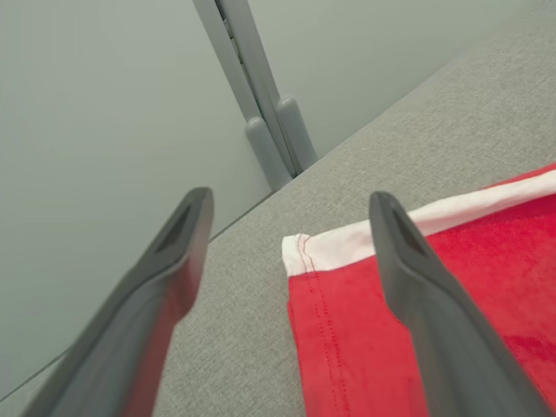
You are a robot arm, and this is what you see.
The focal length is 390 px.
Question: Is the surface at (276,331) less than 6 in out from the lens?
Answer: no

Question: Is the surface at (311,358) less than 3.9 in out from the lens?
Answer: no

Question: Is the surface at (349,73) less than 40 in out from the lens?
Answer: yes

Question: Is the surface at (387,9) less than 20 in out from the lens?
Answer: no

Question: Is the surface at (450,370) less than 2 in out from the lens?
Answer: no

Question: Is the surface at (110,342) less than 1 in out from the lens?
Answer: no

